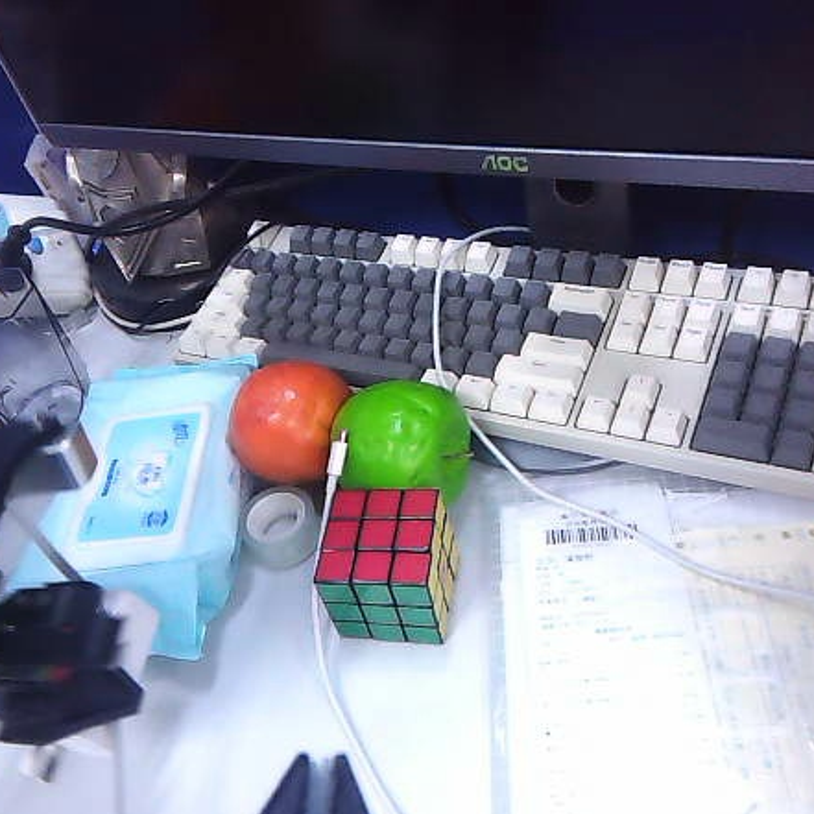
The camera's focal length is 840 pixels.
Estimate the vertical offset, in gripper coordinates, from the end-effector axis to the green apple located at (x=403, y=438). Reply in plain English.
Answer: The TCP, moving up or down in the gripper frame to center on the green apple located at (x=403, y=438), needs to go 149 mm down.
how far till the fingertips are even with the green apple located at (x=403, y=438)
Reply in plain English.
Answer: The gripper's remaining advance to be level with the green apple located at (x=403, y=438) is 316 mm.
